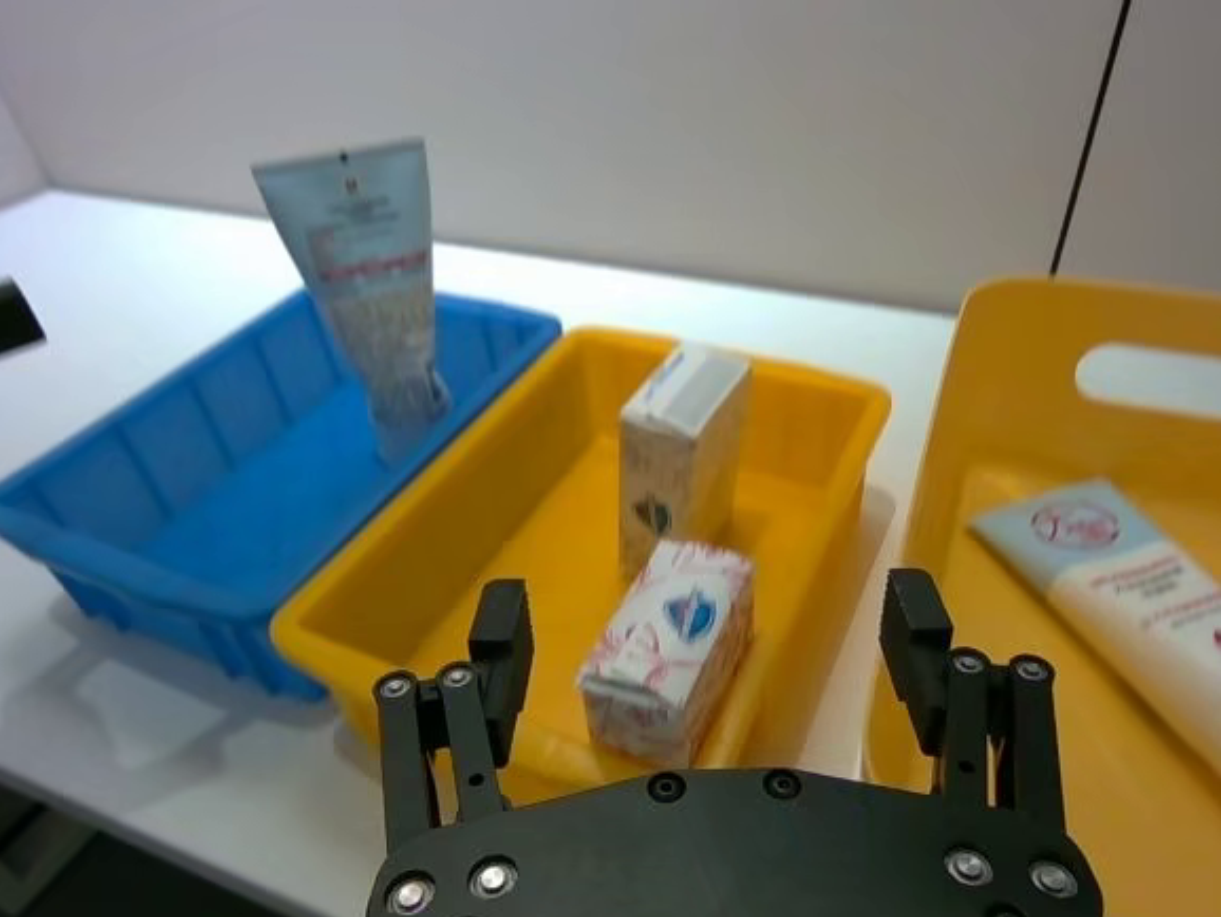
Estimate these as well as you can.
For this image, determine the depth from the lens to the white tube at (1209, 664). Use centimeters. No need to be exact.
Roughly 31 cm.
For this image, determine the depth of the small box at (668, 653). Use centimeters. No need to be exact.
Roughly 24 cm.
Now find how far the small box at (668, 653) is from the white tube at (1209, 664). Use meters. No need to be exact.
It comes to 0.21 m.
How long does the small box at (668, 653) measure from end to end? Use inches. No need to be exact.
Maybe 3 in.
